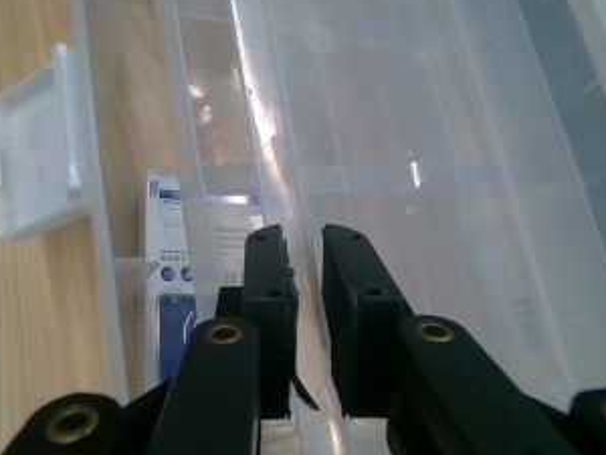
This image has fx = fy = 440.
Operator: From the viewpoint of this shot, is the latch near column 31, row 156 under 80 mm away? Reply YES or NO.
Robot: NO
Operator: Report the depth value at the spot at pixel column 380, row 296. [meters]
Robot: roughly 0.081 m
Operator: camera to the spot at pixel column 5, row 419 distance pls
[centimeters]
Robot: roughly 19.7 cm
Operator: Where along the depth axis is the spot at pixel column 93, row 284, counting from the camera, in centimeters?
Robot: roughly 23.5 cm
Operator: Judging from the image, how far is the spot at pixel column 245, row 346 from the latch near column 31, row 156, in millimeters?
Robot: roughly 163 mm
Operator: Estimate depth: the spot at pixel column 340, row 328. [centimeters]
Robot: roughly 8.5 cm
